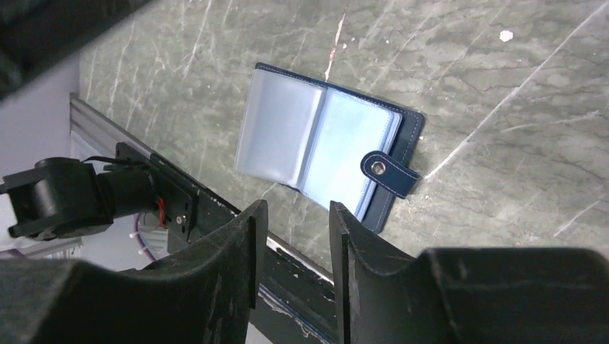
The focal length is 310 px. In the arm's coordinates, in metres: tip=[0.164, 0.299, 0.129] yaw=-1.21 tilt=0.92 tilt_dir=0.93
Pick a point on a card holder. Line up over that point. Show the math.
Card holder: pixel (322, 132)
Where the gripper would land: (379, 182)
Error right in the image ≈ -0.057 m
Error up in the image ≈ 0.034 m
Image right, in the arm's axes = (cos(yaw), sin(yaw)) = (cos(-1.21), sin(-1.21)) = (0.353, -0.936)
Image up, in the arm's axes = (-sin(yaw), cos(yaw)) = (0.936, 0.353)
Move = error right × image right + error up × image up = -0.057 × (0.353, -0.936) + 0.034 × (0.936, 0.353) = (0.012, 0.065) m
Goal = tip + move = (0.164, 0.299) + (0.012, 0.065) = (0.176, 0.364) m
Length of the move = √(0.012² + 0.065²) = 0.066 m
Lined up already (within 0.02 m)? 0.066 ≥ 0.02, so no
